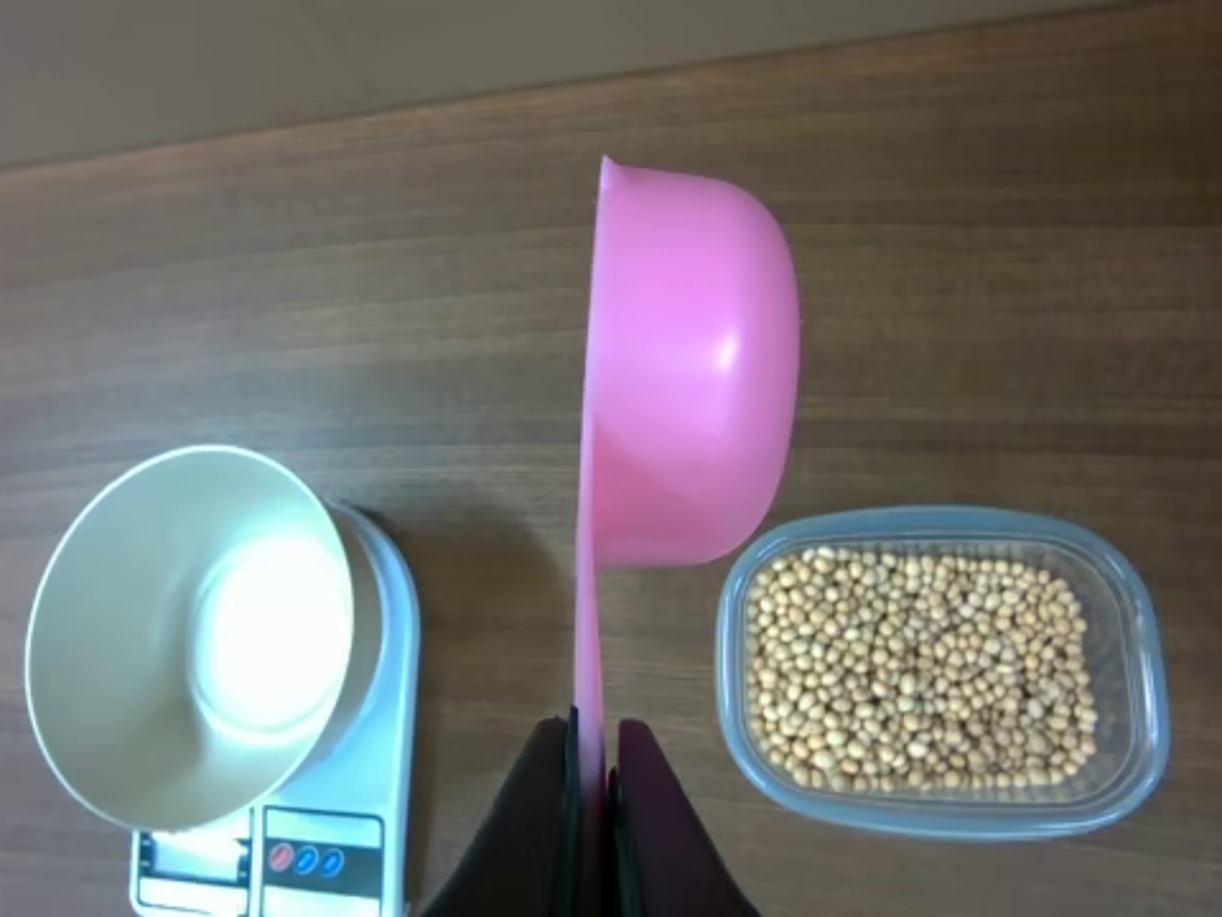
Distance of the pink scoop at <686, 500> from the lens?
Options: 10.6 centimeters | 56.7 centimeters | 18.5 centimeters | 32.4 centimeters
10.6 centimeters
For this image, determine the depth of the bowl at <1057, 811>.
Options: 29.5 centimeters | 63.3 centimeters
29.5 centimeters
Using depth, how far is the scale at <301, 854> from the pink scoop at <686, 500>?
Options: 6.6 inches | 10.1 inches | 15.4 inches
15.4 inches
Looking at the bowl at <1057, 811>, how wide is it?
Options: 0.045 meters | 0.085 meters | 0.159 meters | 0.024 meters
0.159 meters
